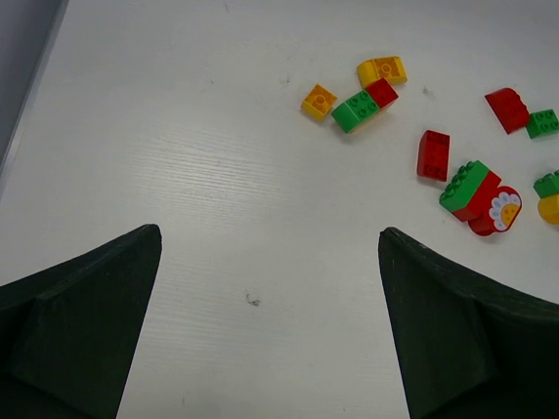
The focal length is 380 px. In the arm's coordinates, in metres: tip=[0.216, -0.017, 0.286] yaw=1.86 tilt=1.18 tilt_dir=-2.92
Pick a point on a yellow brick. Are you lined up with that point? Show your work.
Yellow brick: at (318, 104)
Where the gripper would land if it went straight down: (236, 278)
Error right in the image ≈ 0.090 m
Error up in the image ≈ 0.205 m
Image right, in the arm's axes = (cos(yaw), sin(yaw)) = (cos(1.86), sin(1.86)) = (-0.285, 0.958)
Image up, in the arm's axes = (-sin(yaw), cos(yaw)) = (-0.958, -0.285)
Move = error right × image right + error up × image up = 0.090 × (-0.285, 0.958) + 0.205 × (-0.958, -0.285) = (-0.222, 0.028) m
Target = tip + move = (0.216, -0.017) + (-0.222, 0.028) = (-0.006, 0.011) m
Distance to move = √((-0.222)² + 0.028²) = 0.224 m
Lined up (within 0.02 m)? 0.224 ≥ 0.02, so no
